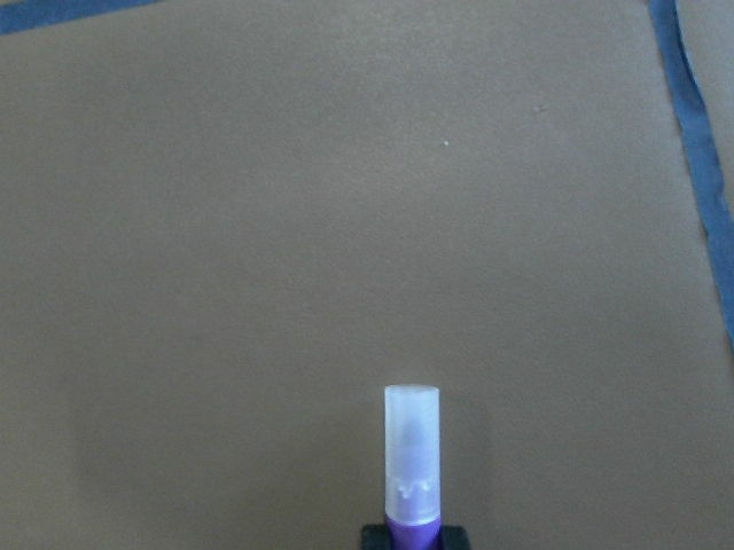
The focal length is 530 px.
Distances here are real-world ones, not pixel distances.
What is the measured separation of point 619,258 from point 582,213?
18mm

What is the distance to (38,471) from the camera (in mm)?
165

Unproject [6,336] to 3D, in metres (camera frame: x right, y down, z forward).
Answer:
(-0.115, 0.020, 0.168)

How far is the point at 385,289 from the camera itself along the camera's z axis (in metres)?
0.167

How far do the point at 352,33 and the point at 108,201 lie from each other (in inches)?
3.76

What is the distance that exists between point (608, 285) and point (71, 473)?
0.581 feet

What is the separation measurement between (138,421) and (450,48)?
15.4cm

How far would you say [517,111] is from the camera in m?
0.170

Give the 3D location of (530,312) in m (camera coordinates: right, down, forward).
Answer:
(0.051, 0.012, 0.165)

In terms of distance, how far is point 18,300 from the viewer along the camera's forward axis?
0.169 meters

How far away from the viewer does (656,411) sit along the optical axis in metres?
0.162

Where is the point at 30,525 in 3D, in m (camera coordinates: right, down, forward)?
(-0.105, 0.078, 0.164)

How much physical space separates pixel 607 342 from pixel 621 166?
0.056 meters

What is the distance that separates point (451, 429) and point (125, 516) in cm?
10.4

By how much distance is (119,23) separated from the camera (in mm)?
174

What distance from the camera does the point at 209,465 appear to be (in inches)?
6.45

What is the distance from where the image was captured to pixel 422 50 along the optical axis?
17.1cm

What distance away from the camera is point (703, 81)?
0.169 meters
